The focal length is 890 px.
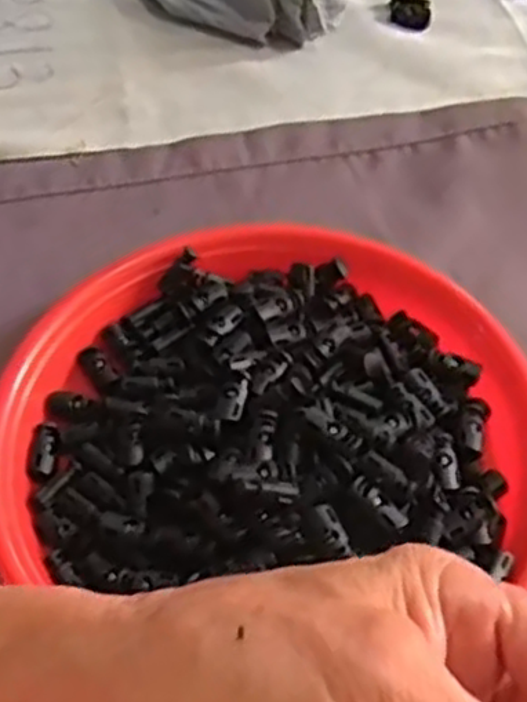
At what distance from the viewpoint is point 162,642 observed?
0.597 feet

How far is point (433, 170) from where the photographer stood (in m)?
0.54

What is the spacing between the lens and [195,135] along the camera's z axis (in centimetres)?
55.9

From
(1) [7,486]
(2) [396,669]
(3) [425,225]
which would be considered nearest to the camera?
(2) [396,669]

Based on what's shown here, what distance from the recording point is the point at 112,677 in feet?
0.61

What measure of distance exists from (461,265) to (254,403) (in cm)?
15.8

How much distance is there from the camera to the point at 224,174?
53.8 centimetres

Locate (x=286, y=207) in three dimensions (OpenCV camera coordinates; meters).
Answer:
(0.013, -0.085, 0.531)

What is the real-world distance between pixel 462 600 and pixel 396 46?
49.9 cm

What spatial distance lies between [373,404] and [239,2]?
1.062 feet

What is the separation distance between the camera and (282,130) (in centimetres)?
55.1

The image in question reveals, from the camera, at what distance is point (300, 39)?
1.987 feet

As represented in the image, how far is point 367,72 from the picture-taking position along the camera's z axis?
592 millimetres

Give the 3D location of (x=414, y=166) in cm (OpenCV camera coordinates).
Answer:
(9.1, -11.1, 54.1)

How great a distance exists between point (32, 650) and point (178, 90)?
0.46m

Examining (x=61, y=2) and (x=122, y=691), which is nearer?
(x=122, y=691)

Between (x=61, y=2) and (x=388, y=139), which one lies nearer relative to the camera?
(x=388, y=139)

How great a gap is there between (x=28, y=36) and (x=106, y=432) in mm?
341

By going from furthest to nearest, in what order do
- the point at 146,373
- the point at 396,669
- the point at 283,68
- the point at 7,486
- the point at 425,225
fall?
1. the point at 283,68
2. the point at 425,225
3. the point at 146,373
4. the point at 7,486
5. the point at 396,669

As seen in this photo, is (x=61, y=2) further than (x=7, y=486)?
Yes

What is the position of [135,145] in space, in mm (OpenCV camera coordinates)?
(-80, -129, 560)

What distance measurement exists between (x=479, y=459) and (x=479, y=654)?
0.775 feet

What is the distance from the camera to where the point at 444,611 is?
0.629 feet
